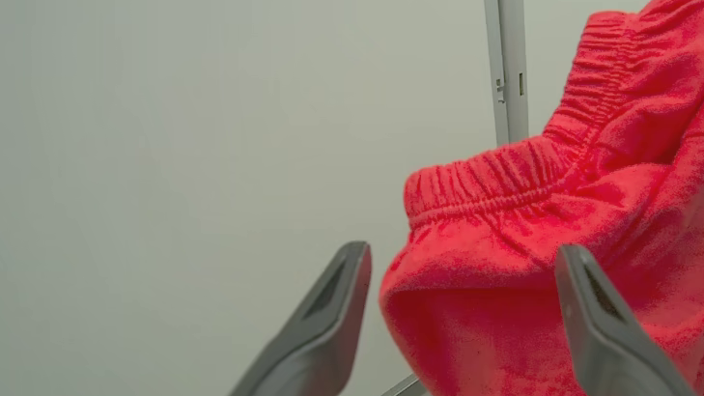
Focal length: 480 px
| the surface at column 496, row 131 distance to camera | 73 centimetres |
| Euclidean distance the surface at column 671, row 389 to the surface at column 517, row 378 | 8 centimetres |
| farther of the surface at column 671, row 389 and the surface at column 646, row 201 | the surface at column 646, row 201 |
